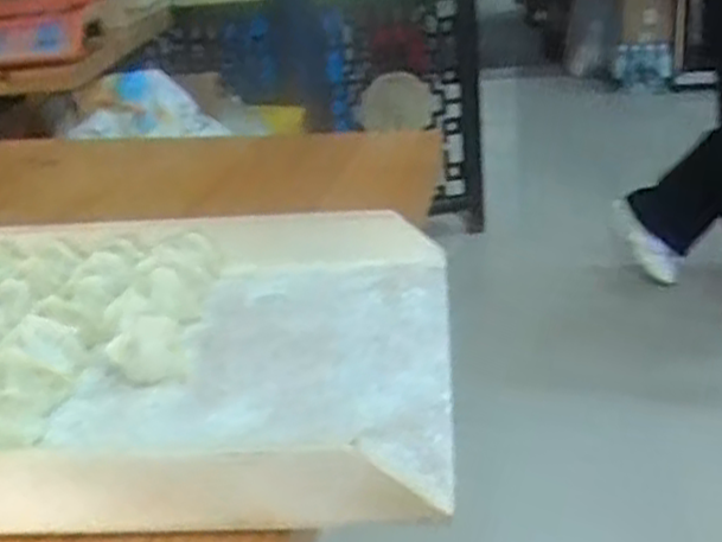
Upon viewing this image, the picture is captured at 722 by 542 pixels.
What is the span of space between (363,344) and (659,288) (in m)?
1.71

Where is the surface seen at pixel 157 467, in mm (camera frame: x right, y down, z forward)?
(-86, 83, 384)

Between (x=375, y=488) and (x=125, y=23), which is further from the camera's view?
(x=125, y=23)

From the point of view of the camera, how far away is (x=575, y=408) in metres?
1.59

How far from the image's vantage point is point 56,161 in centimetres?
99.9

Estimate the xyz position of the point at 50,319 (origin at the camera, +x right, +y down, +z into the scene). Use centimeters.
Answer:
(-17.6, 2.8, 51.6)

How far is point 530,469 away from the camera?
5.357 ft

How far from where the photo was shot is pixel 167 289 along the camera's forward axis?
575mm

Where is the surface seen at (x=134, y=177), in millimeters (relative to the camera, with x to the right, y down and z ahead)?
(-250, -103, 1002)

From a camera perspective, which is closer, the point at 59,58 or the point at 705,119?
the point at 59,58

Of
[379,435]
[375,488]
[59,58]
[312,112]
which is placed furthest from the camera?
[312,112]

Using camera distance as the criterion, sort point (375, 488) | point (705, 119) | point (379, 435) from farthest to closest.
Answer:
point (705, 119), point (379, 435), point (375, 488)

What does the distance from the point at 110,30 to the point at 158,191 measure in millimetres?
1068

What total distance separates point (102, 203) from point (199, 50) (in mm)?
1470

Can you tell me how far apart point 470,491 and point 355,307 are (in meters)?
1.15

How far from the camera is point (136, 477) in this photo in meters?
0.39

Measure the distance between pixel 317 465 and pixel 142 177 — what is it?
687 mm

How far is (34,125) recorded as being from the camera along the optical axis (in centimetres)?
181.3

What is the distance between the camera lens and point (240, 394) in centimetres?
49.7

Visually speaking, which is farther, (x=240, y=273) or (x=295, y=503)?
(x=240, y=273)

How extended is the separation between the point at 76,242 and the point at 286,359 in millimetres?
207

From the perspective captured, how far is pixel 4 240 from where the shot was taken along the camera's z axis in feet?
2.11

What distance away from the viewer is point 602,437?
1.62 m
